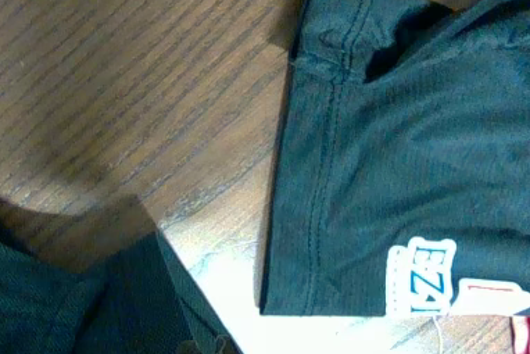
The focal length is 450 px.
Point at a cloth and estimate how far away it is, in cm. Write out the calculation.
Location: (462, 189)
Endpoints: (457, 14), (457, 313)
Span in the image = 313 - 14 = 299 px
Actual span: about 10.8 cm
Depth = focal length * actual span / span in the image = 450 * 10.8 / 299 = 16.3 cm
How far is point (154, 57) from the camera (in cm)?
15.7
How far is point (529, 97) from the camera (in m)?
0.16
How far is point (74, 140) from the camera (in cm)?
15.9
